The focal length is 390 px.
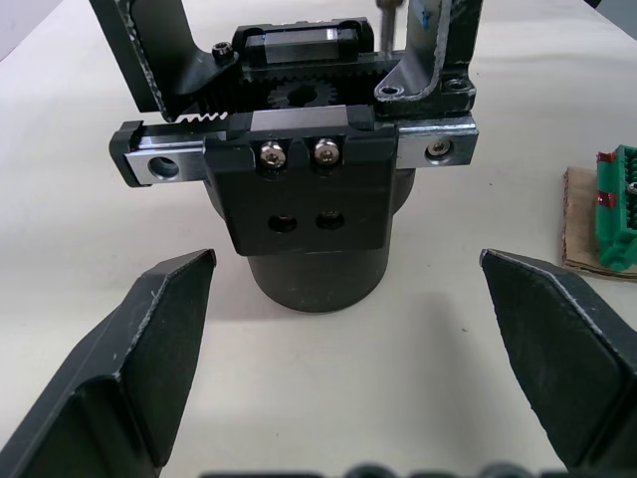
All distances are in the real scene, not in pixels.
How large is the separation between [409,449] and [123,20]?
108 mm

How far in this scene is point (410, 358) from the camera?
11.0 cm

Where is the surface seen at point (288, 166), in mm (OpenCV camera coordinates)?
(-6, -13, 70)

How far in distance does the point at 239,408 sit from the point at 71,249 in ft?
0.315

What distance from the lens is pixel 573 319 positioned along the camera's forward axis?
0.066 m

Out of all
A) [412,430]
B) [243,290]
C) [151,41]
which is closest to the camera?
[151,41]

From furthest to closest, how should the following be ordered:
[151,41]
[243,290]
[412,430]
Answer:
[243,290], [412,430], [151,41]

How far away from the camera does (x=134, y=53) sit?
7.3 cm

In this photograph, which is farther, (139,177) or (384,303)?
(384,303)

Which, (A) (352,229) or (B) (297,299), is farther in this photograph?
(B) (297,299)

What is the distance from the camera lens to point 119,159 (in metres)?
0.080

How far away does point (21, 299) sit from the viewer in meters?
0.137

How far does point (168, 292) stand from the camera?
7.8 centimetres

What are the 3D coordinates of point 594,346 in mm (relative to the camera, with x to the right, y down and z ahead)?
(43, 17, 61)

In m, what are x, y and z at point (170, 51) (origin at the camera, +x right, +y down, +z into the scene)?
(-0.031, -0.039, 0.081)

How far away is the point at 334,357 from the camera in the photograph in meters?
0.112

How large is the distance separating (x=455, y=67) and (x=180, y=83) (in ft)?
0.184

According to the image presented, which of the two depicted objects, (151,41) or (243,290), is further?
(243,290)

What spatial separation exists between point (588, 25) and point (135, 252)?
10.44 inches

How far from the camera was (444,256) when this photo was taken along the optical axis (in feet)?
0.430

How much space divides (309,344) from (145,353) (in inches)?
2.30

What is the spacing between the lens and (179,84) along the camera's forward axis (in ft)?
0.275

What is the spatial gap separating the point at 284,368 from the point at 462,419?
4.8cm
